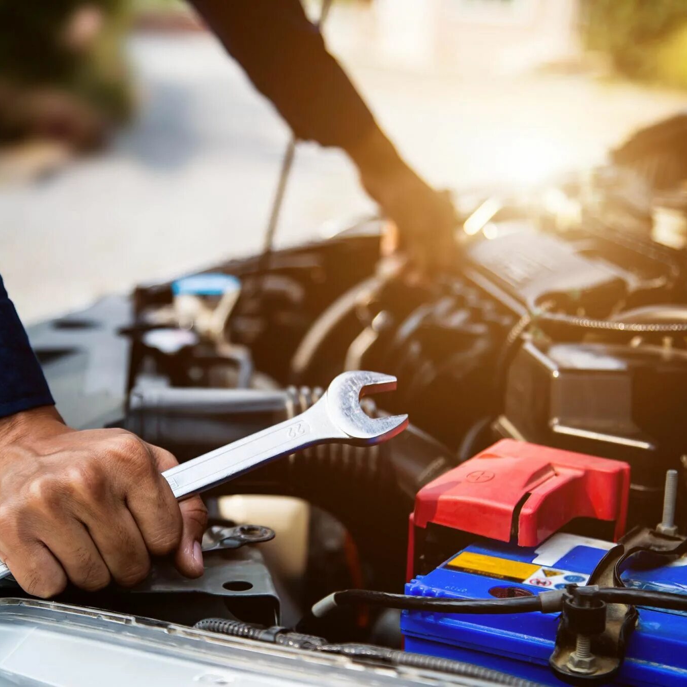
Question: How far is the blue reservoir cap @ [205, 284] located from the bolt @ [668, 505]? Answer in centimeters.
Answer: Somewhere around 57.7 centimeters.

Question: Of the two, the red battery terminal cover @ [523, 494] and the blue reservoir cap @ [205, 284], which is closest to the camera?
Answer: Looks like the red battery terminal cover.

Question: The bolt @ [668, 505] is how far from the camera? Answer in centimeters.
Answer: 69.7 centimeters, roughly.

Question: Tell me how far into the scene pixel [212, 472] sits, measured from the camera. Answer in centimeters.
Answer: It's 68.7 centimeters away.

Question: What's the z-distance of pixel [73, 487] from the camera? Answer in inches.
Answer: Approximately 25.5 inches.

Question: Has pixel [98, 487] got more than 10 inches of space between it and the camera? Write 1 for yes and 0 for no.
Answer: 1

